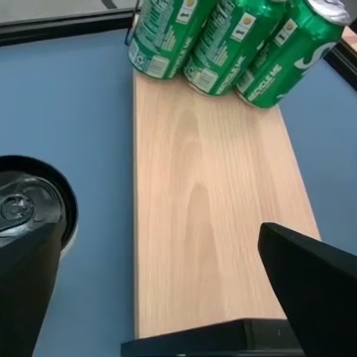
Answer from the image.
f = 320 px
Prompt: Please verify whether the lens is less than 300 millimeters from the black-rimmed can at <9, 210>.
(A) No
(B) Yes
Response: B

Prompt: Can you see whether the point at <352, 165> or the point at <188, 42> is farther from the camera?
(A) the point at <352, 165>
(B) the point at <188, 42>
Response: A

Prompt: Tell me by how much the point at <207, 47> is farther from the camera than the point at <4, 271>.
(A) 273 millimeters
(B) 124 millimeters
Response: A

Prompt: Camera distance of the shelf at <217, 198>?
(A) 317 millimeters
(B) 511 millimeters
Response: A

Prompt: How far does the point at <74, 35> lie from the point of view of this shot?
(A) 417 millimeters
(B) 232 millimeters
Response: A

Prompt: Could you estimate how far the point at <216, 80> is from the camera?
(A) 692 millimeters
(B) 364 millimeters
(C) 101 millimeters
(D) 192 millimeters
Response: B

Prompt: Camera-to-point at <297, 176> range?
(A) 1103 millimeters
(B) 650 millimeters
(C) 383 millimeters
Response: C

